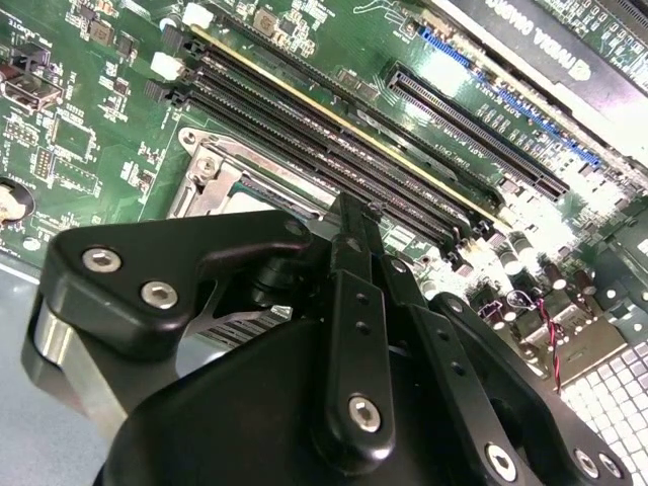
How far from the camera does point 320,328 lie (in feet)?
0.284

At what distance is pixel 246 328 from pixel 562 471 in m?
0.178

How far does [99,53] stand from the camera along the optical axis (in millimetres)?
157

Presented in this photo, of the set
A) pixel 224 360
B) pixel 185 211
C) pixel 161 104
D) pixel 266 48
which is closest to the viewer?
pixel 224 360

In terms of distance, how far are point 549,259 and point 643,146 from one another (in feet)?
0.377

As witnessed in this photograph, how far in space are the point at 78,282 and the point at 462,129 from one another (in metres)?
0.139

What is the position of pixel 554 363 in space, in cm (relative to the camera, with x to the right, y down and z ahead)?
(11.3, 6.0, 19.4)

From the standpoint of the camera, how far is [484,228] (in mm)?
176

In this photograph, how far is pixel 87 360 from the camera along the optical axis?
0.067m

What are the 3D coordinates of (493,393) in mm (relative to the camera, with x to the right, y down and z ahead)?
(42, 37, 98)

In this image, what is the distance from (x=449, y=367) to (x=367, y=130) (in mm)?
90

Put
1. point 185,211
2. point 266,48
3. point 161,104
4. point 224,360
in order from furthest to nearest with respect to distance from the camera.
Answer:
point 185,211 → point 161,104 → point 266,48 → point 224,360

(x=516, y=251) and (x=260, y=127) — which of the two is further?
(x=516, y=251)

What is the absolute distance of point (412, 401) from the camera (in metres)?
0.080

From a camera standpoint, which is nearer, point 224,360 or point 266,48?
point 224,360

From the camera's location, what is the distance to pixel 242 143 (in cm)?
17.4

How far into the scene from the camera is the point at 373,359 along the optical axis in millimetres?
75

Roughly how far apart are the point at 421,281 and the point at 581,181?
86 millimetres

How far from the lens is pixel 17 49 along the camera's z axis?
15.5 centimetres

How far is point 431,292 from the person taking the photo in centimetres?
20.4

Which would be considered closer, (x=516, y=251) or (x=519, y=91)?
(x=519, y=91)

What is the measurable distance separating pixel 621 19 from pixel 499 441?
0.497 ft

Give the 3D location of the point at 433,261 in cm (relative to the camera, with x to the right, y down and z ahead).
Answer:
(5.6, 1.1, 20.3)
